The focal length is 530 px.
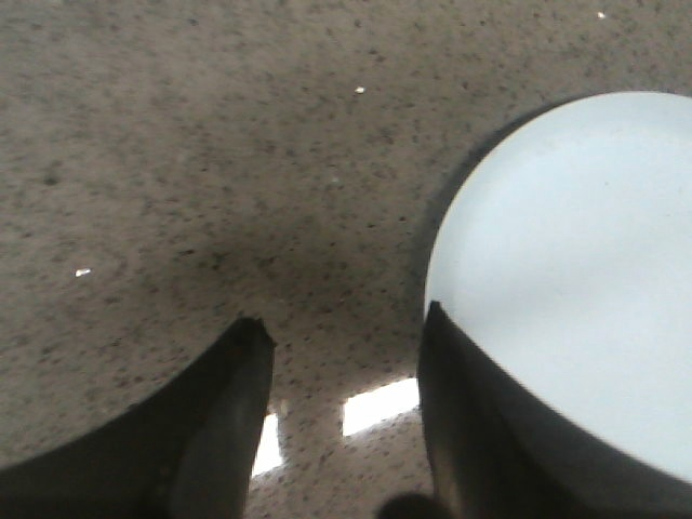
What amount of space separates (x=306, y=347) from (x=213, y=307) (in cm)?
4.1

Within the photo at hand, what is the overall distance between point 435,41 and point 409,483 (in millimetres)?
185

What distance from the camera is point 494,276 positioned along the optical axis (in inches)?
8.65

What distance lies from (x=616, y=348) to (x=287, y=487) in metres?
0.14

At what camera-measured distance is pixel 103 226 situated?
216 millimetres

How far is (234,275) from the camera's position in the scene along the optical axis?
217 millimetres

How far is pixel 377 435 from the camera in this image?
21.4 centimetres

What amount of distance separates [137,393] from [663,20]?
0.28 meters

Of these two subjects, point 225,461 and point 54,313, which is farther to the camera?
point 54,313

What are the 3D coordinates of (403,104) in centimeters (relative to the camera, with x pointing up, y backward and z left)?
(5.6, -22.8, -2.4)

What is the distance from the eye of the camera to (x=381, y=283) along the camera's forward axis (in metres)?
0.22

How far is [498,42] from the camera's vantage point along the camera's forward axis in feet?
0.76

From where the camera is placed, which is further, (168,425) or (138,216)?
(138,216)

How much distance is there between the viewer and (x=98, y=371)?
210 mm

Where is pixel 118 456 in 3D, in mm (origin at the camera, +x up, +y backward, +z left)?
(-28, -68, 29)

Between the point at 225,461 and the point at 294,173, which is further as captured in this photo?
the point at 294,173

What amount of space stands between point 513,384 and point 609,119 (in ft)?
0.54

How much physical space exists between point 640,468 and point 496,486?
0.02 meters

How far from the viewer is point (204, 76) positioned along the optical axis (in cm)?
22.4

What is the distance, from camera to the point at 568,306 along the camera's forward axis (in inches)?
8.72

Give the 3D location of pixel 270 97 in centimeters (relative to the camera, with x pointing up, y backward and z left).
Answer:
(5.8, -22.5, 3.2)
